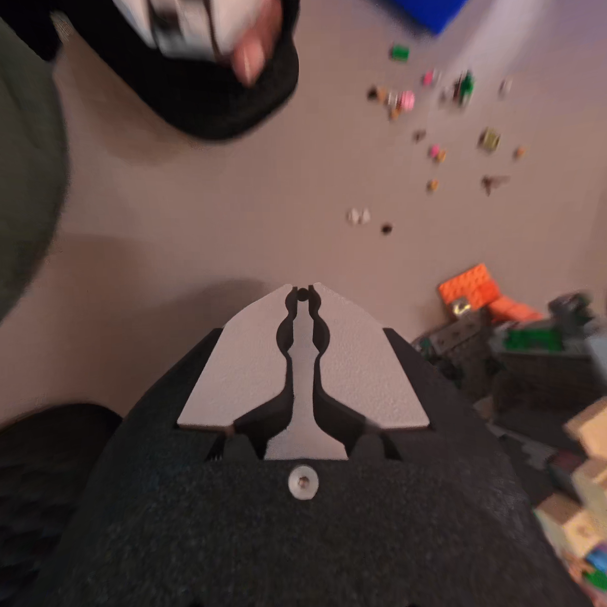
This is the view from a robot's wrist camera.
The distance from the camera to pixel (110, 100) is 19.6 centimetres.
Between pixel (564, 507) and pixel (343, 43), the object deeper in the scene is pixel (343, 43).
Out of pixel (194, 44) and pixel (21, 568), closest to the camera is pixel (194, 44).
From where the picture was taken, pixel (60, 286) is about 17.6 centimetres away.
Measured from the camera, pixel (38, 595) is 4.0 centimetres away.
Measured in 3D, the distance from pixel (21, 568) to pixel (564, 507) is 28.6 centimetres.
